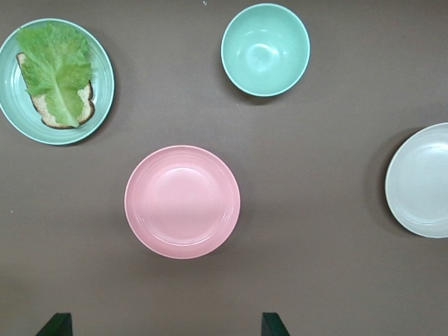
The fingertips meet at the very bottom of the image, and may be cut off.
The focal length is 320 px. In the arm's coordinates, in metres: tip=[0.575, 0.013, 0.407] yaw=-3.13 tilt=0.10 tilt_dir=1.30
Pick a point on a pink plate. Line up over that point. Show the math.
Pink plate: at (183, 202)
Spot straight below the gripper: (188, 192)
Error right in the picture ≈ -0.009 m
Error up in the picture ≈ -0.018 m
Picture right, in the arm's axes = (cos(yaw), sin(yaw)) = (cos(-3.13), sin(-3.13)) = (-1.000, -0.012)
Picture up, in the arm's axes = (-sin(yaw), cos(yaw)) = (0.012, -1.000)
Move = error right · picture right + error up · picture up = -0.009 · (-1.000, -0.012) + (-0.018) · (0.012, -1.000) = (0.009, 0.018) m
Target = tip + move = (0.575, 0.013) + (0.009, 0.018) = (0.584, 0.031) m
Distance to move = √(0.009² + 0.018²) = 0.02012 m
Already lined up (within 0.02 m)? 0.02012 ≥ 0.02, so no
